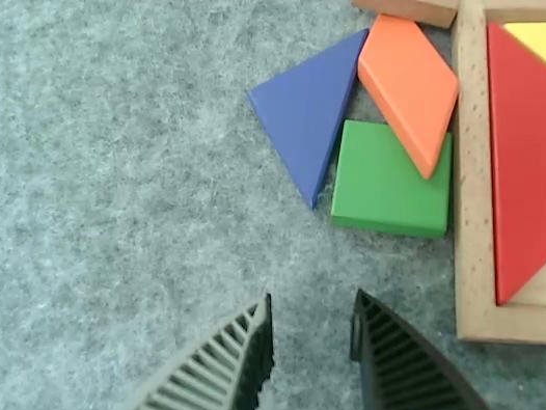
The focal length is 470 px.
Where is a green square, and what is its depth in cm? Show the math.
Location: (392, 191)
Edges: (336, 171), (450, 187)
Apparent span = √((450 - 336)² + (187 - 171)²) = 115 px
Real span ≈ 3.4 cm
Depth = focal length · real span / apparent span = 470 · 3.4 / 115 = 13.9 cm
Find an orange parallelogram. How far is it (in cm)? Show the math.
Location: (409, 85)
Edges: (381, 111), (449, 66)
Apparent span = √((449 - 381)² + (111 - 66)²) = 82 px
Real span ≈ 2.5 cm
Depth = focal length · real span / apparent span = 470 · 2.5 / 82 = 14.3 cm
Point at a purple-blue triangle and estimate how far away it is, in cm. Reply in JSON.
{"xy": [303, 109], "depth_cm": 15.0}
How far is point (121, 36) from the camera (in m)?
0.17
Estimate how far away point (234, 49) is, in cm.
16.3
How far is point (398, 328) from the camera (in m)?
0.11
